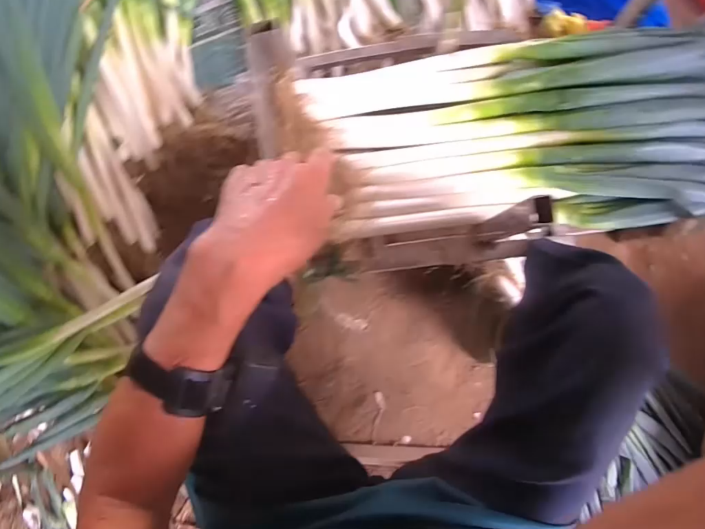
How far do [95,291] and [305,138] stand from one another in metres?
0.546

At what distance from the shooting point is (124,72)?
0.690m

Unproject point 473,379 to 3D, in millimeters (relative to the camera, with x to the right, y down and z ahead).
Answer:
(237, 208, 761)

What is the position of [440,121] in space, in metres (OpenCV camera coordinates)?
(0.131, -0.195, 0.560)

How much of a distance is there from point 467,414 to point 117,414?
2.205 ft

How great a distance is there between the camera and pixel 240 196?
299 millimetres

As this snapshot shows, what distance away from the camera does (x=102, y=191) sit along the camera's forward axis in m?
0.707

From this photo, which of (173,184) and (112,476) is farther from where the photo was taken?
(173,184)

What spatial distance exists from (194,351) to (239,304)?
4.2 cm

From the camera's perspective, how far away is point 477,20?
73.3cm

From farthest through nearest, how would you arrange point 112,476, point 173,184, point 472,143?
point 173,184 → point 472,143 → point 112,476

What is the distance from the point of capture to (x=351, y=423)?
767mm

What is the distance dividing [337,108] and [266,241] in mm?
368

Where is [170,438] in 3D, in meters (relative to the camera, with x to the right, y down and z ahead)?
(-0.122, 0.124, 0.260)

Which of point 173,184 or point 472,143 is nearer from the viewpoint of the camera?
point 472,143

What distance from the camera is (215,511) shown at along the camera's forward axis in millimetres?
358

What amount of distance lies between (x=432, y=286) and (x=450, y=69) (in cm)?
36.9

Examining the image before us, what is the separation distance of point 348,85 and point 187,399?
1.608 feet

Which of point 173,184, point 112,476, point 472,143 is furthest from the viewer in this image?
point 173,184

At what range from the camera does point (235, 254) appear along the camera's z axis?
0.866 ft

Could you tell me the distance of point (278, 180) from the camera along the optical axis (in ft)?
1.005

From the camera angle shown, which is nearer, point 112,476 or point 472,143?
point 112,476

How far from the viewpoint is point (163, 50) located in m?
0.763
